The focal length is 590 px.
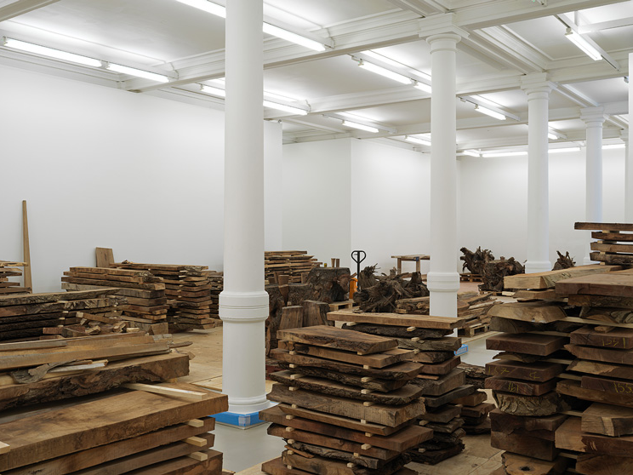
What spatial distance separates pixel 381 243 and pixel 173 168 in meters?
10.0

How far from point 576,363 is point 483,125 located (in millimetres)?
15147

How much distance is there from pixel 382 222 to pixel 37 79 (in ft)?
44.3

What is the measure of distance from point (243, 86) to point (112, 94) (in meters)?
7.87

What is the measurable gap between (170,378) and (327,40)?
7895 mm

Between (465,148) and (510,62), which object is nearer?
(510,62)

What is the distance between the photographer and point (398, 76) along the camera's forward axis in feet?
41.5

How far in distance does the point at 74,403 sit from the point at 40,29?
961cm

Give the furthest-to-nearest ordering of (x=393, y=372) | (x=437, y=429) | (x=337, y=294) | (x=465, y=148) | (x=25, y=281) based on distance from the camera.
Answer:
(x=465, y=148)
(x=337, y=294)
(x=25, y=281)
(x=437, y=429)
(x=393, y=372)

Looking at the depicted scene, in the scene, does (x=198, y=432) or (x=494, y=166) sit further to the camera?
(x=494, y=166)

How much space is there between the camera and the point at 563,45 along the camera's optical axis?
436 inches

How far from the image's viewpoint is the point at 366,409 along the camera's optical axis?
4.39 m

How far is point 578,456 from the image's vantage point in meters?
4.09

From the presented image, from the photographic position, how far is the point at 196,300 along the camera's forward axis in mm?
11820

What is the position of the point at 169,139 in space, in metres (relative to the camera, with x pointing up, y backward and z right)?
(2.34, -14.16, -3.50)

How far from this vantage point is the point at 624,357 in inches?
158

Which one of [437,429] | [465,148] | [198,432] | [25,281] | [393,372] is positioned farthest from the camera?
[465,148]

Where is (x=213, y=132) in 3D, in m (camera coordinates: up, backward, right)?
(2.70, -15.27, -2.64)

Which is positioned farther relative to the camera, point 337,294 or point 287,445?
point 337,294

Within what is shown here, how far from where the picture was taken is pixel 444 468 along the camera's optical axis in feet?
16.7

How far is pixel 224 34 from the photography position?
10750mm

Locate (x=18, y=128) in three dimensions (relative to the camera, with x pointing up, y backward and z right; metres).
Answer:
(2.07, -11.32, -5.68)

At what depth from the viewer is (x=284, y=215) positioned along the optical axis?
22.0 meters
